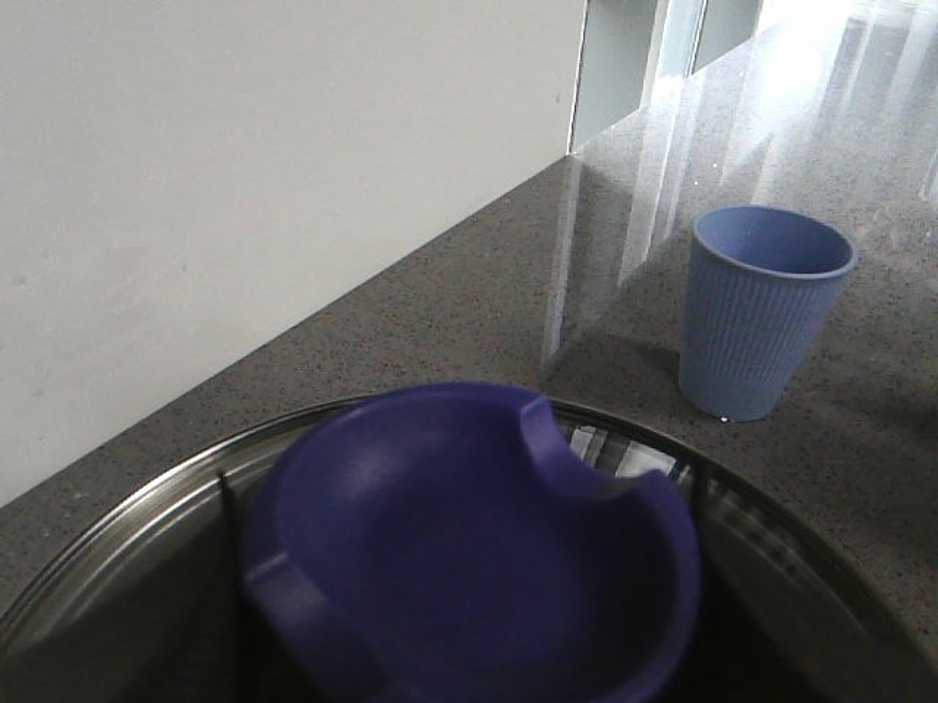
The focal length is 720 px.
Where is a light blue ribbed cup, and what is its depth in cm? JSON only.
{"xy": [767, 328], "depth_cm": 37.5}
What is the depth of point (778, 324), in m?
0.373
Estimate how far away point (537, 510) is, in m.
0.113
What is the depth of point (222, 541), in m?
0.096
